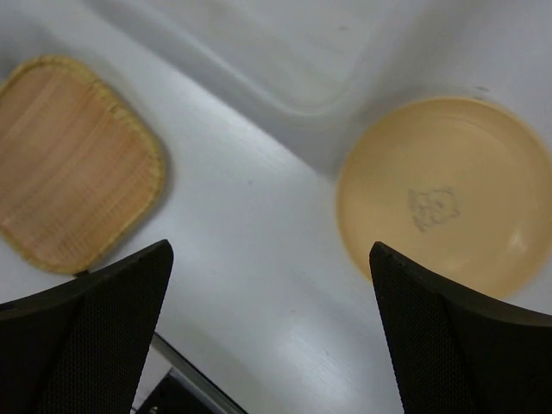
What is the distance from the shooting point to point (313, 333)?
13.85 inches

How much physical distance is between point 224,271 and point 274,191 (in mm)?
101

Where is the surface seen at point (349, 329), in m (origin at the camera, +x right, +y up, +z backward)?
(0.068, -0.129, -0.347)

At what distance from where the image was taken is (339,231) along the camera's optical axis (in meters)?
0.34

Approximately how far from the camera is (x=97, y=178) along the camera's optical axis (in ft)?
1.22

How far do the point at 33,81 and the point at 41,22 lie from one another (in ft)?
0.25

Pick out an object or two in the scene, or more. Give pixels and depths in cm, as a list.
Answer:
- round plate (444, 194): 33.0 cm

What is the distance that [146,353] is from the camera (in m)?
0.12

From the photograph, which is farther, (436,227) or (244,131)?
(244,131)

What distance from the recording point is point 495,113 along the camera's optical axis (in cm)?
30.7

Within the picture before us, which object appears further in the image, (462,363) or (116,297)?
(116,297)

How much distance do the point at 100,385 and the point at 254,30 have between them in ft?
1.14

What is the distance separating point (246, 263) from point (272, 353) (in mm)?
99

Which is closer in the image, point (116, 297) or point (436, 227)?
point (116, 297)

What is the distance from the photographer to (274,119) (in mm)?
353

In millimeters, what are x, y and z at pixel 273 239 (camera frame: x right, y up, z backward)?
(-10, -36, -355)

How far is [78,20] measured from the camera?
37.9 cm

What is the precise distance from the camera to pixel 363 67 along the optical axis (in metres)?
0.34
